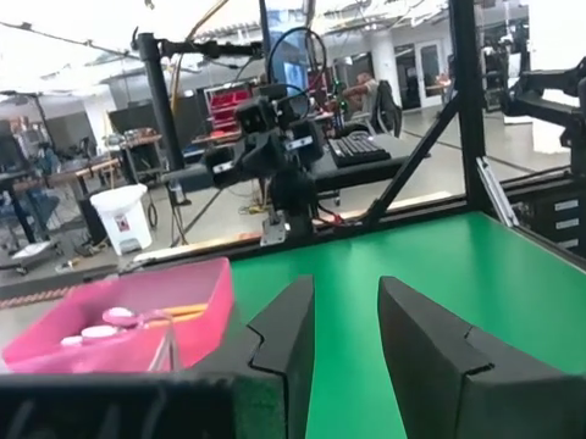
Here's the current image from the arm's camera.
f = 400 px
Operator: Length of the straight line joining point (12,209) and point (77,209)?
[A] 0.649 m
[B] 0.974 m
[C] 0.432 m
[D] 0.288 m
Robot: A
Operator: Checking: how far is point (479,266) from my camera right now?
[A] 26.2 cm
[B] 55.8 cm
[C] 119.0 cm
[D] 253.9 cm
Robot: B
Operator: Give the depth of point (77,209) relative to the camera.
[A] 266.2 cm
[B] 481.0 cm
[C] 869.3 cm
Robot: B
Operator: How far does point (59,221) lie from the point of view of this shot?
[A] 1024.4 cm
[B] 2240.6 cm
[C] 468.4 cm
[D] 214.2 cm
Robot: C
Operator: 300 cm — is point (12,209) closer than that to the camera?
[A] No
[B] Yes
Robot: A
